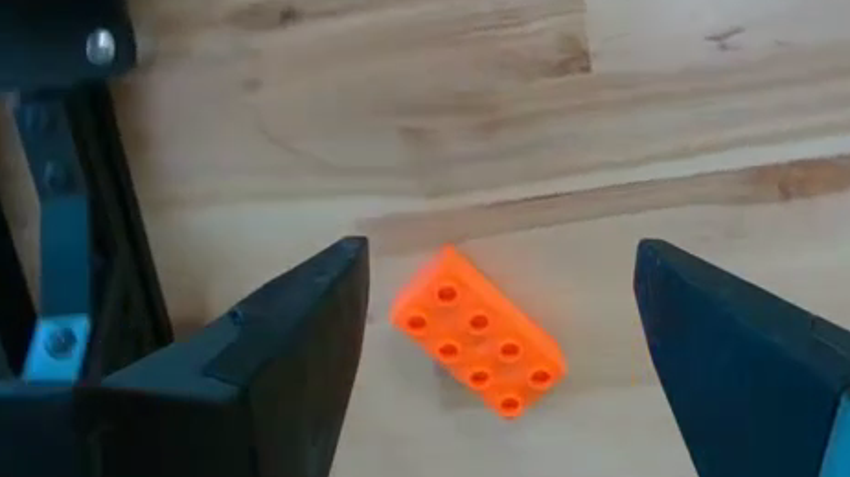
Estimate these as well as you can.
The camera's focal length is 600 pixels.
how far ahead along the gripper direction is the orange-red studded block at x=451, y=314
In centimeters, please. 9.4 centimeters.
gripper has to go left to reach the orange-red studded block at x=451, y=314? Yes.
